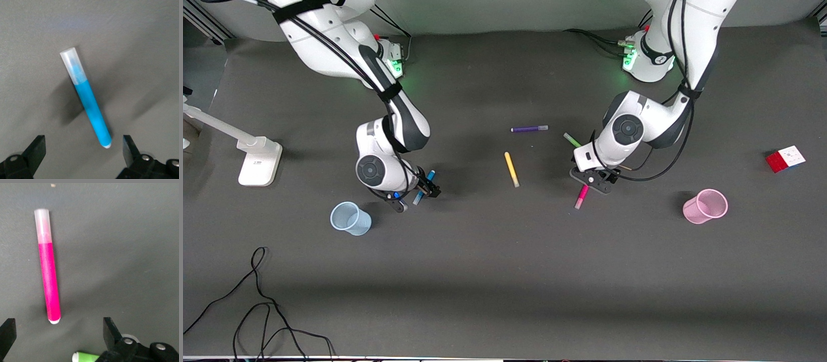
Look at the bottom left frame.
The marker at (49, 280) lies at roughly 171 millimeters from the camera.
The longest measurement of the marker at (49, 280) is around 133 millimeters.
The estimated width of the marker at (49, 280) is 16 millimeters.
